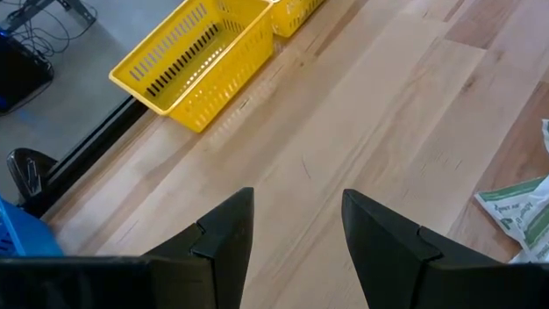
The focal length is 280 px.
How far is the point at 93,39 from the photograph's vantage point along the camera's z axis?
7.415 feet

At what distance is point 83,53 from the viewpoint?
2.190 meters

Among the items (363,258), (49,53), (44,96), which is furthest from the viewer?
(49,53)

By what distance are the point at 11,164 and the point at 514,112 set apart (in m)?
0.463

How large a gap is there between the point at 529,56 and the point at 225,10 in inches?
11.59

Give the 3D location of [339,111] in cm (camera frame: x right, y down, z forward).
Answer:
(5.9, -3.9, 25.9)

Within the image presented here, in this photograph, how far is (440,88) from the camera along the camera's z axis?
0.242 metres

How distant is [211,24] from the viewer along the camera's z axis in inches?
13.62

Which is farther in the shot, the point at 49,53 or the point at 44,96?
the point at 49,53

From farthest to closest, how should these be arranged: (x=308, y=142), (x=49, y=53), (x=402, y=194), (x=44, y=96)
1. (x=49, y=53)
2. (x=44, y=96)
3. (x=308, y=142)
4. (x=402, y=194)

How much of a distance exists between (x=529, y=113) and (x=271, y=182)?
0.203m

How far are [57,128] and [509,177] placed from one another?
224.4 centimetres

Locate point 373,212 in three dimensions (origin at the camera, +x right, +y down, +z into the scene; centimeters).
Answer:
(2.9, 1.7, 8.3)

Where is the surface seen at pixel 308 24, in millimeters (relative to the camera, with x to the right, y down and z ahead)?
(39, -152, 331)

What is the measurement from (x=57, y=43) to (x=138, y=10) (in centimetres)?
71.7

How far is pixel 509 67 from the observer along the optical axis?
0.765 ft

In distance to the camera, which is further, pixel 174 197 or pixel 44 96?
pixel 44 96

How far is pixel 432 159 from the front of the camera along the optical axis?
0.701ft

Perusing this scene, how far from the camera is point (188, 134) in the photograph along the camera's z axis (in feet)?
0.973

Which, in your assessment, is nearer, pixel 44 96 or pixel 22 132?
pixel 22 132

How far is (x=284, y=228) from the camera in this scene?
22.0 cm

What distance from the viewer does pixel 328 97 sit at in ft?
0.889
